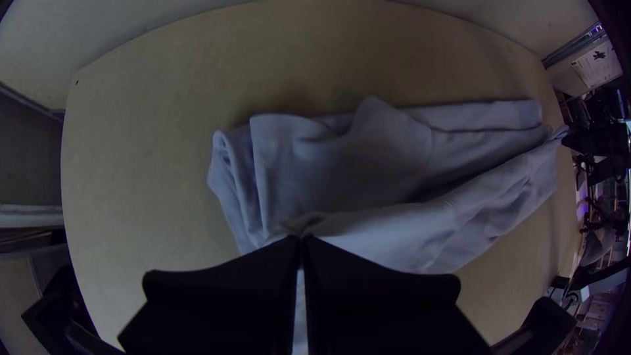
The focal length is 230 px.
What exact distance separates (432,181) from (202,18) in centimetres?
35.6

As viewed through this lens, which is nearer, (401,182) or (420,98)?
(401,182)

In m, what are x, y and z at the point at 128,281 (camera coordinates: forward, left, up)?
(0.189, 0.202, -0.118)

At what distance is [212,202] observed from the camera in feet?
0.685

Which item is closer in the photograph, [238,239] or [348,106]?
[238,239]

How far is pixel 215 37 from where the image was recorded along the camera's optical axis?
0.745 feet

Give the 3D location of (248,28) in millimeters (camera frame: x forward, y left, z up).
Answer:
(232, 65, 190)

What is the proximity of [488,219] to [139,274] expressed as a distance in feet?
1.366

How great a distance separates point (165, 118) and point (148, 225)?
0.118 m

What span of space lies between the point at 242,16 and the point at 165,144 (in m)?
0.192

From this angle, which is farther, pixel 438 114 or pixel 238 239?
pixel 438 114

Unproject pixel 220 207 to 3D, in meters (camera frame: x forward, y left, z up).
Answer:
(0.209, 0.078, -0.026)

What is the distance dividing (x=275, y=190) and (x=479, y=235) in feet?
0.807

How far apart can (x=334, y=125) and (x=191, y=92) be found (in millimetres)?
160

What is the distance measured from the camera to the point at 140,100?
21.1 cm

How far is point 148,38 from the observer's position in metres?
0.219

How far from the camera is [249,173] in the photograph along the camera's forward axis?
7.27 inches

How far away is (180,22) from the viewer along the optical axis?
22.6 cm

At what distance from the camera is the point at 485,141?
0.758ft

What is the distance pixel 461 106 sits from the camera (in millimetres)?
239

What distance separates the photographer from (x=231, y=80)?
0.730 feet
